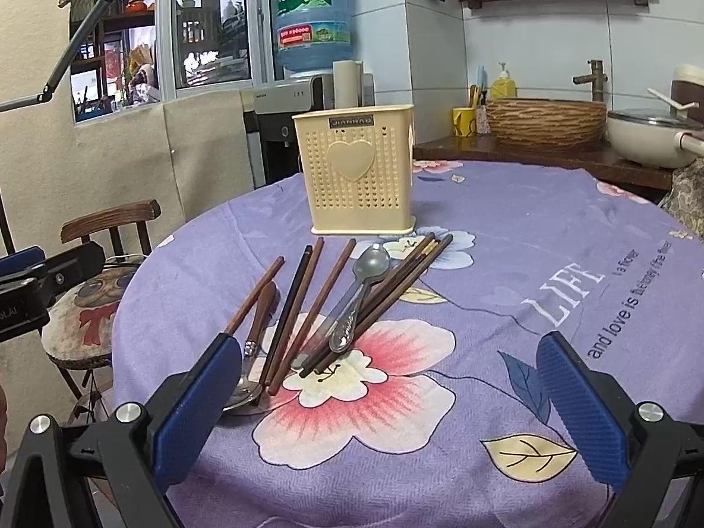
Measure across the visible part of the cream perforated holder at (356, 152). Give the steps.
Physical size ≈ 13.2 cm
Edge pixels: (305, 174), (411, 169)
Apparent size = √((411 - 305)² + (174 - 169)²) = 106 px
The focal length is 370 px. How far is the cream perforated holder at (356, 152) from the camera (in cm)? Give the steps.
Distance = focal length · physical size / apparent size = 370 · 13.2 / 106 = 46.1 cm
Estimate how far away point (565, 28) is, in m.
1.074
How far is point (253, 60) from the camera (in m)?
1.205
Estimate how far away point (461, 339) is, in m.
0.250
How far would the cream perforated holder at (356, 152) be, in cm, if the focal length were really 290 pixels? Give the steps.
Distance = focal length · physical size / apparent size = 290 · 13.2 / 106 = 36.1 cm
